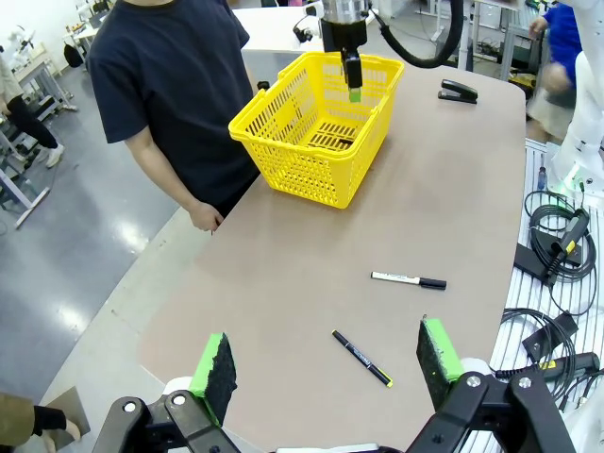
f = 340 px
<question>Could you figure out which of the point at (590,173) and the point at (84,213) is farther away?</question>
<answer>point at (84,213)</answer>
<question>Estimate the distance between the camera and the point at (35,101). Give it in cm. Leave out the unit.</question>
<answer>343</answer>
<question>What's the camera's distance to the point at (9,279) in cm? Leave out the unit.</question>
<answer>202</answer>
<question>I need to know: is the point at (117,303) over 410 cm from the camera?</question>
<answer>Nope</answer>
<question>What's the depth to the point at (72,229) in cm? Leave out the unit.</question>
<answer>220</answer>
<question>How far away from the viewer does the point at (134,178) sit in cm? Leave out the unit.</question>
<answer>239</answer>
